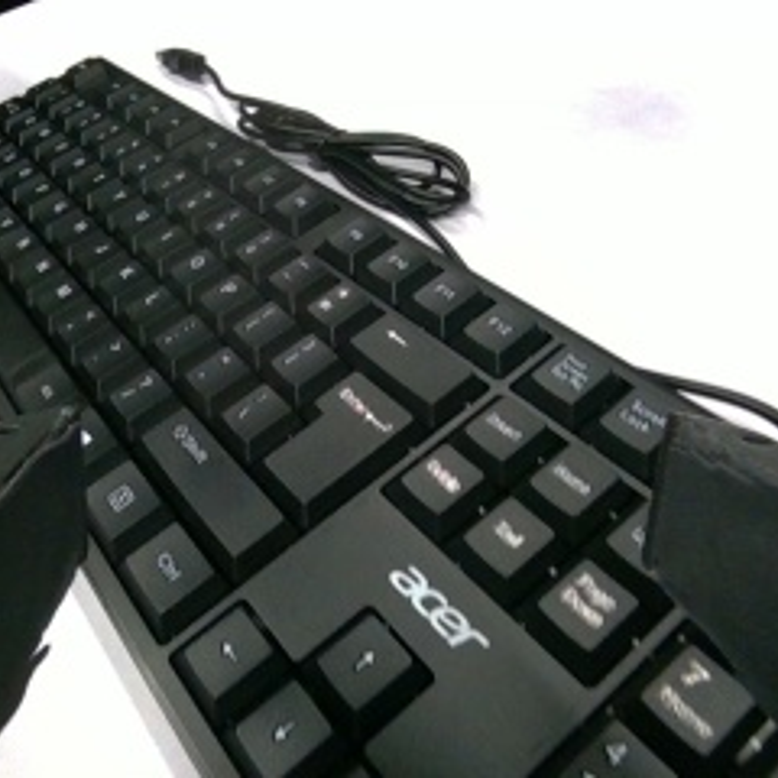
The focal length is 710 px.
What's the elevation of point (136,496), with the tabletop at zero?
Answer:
Roughly 17 millimetres
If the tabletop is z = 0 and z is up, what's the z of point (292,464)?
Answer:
Roughly 19 millimetres
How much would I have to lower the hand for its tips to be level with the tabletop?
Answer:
Roughly 60 millimetres
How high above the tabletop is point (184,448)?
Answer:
Roughly 18 millimetres
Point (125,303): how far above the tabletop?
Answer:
Roughly 17 millimetres
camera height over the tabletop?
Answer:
Roughly 150 millimetres
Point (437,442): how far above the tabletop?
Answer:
Roughly 16 millimetres
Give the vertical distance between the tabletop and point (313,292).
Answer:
Roughly 18 millimetres
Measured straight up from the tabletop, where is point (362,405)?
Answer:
Roughly 20 millimetres
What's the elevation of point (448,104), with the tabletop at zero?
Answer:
Roughly 0 millimetres
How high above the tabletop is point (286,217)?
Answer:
Roughly 20 millimetres
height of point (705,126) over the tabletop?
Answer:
Roughly 0 millimetres
